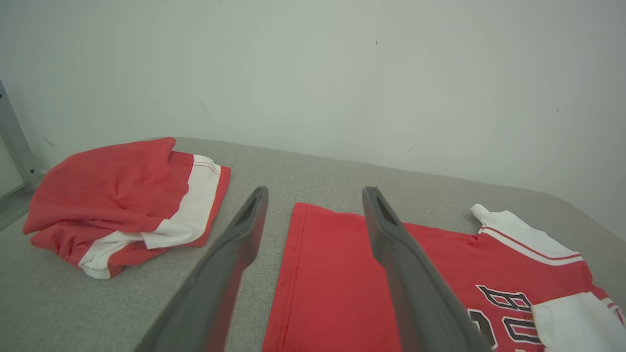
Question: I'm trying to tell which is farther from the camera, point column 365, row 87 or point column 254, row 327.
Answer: Point column 365, row 87

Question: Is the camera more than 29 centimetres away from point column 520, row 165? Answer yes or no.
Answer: Yes

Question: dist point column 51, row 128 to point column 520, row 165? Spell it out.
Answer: One hundred thirty-three centimetres

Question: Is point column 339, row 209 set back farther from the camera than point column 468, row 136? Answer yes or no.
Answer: No

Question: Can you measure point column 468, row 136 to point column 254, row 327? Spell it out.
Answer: Sixty-nine centimetres

